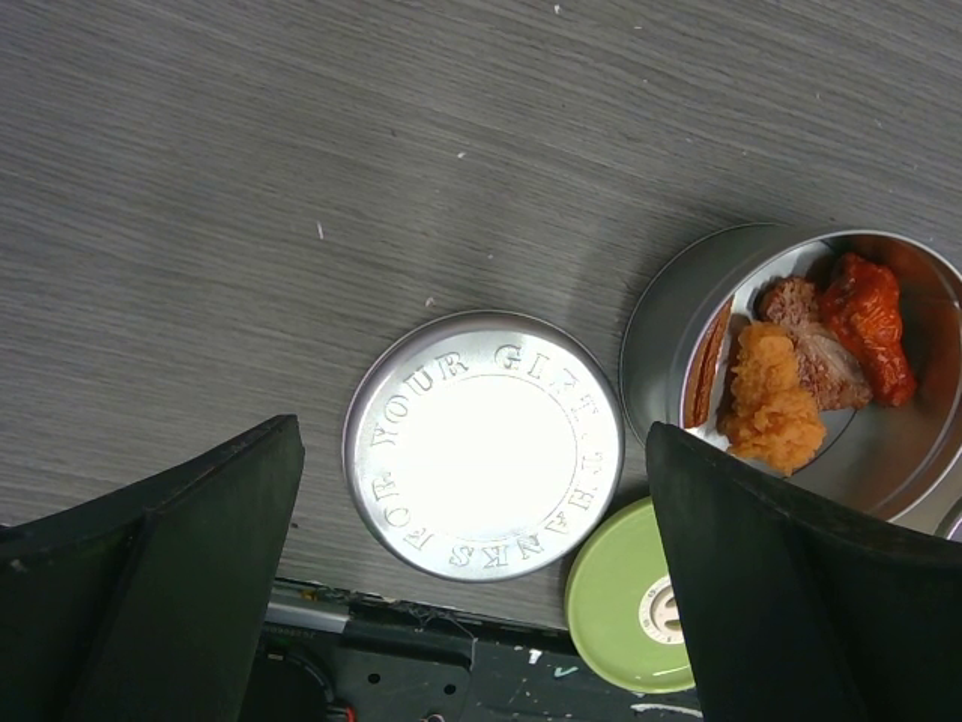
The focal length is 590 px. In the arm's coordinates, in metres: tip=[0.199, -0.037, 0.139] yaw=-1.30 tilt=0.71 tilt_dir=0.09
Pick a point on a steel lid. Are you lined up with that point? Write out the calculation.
Steel lid: pixel (486, 436)
Spot straight below the gripper: (436, 356)
Gap right in the image ≈ 0.023 m
Gap up in the image ≈ -0.038 m
Image right, in the arm's axes = (cos(yaw), sin(yaw)) = (cos(-1.30), sin(-1.30)) = (0.267, -0.964)
Image up, in the arm's axes = (-sin(yaw), cos(yaw)) = (0.964, 0.267)
Move = gap right × image right + gap up × image up = 0.023 × (0.267, -0.964) + (-0.038) × (0.964, 0.267) = (-0.030, -0.032) m
Goal = tip + move = (0.199, -0.037) + (-0.030, -0.032) = (0.169, -0.069) m
Distance to move = √((-0.030)² + (-0.032)²) = 0.044 m
Lined up (within 0.02 m)? 0.044 ≥ 0.02, so no
